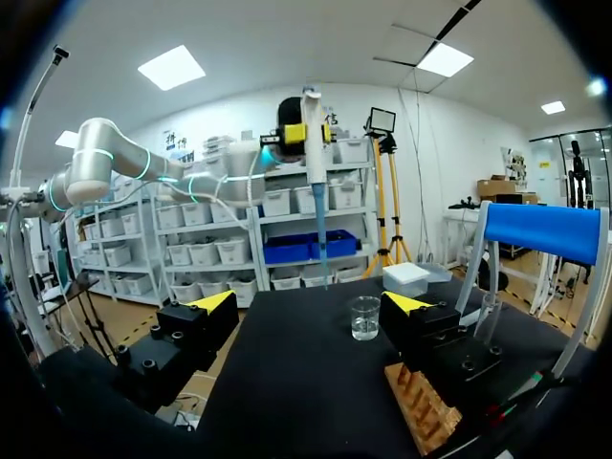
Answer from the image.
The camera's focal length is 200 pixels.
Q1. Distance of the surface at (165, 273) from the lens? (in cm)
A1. 182 cm.

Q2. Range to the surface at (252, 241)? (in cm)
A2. 180 cm.

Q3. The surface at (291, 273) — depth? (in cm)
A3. 207 cm.

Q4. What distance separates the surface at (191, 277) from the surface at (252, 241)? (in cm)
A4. 110 cm.

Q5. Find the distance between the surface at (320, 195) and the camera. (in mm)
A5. 259 mm.

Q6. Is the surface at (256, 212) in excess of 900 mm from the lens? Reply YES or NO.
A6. YES.

